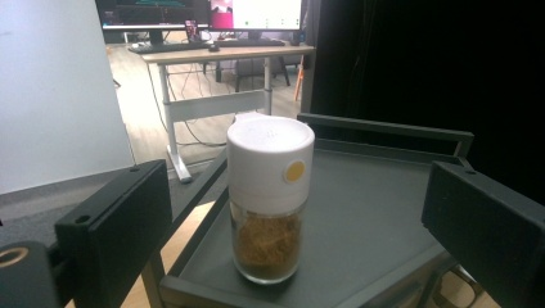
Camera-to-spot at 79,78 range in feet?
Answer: Approx. 4.8 feet.
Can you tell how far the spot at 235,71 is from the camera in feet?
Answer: Approx. 10.7 feet.
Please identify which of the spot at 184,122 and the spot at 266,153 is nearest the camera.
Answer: The spot at 266,153.
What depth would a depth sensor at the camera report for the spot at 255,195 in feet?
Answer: Approx. 0.6 feet.
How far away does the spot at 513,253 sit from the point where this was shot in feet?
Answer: Approx. 0.2 feet.
